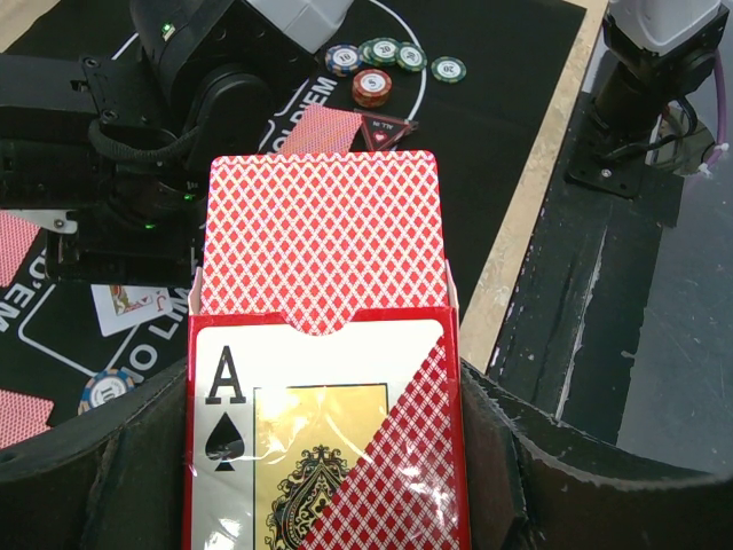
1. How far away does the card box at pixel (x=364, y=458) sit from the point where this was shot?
10.8 cm
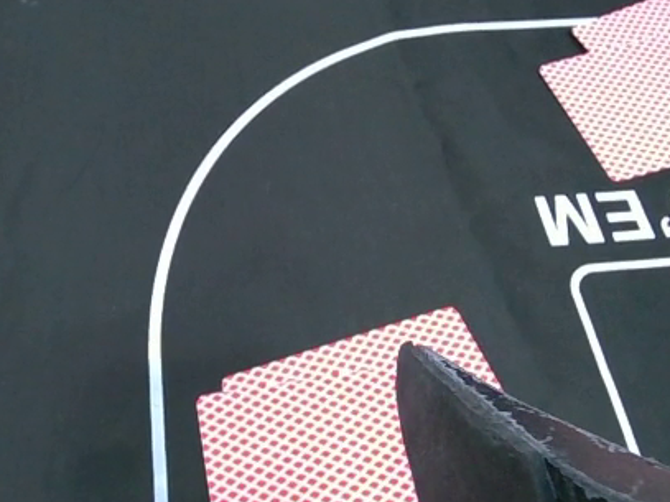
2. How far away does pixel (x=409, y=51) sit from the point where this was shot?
32.0 cm
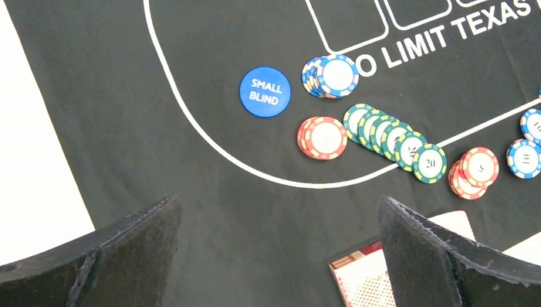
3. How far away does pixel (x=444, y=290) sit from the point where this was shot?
8.0 cm
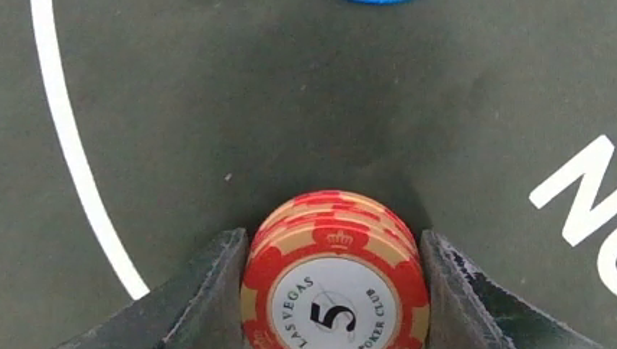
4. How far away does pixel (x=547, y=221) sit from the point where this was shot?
14.6 cm
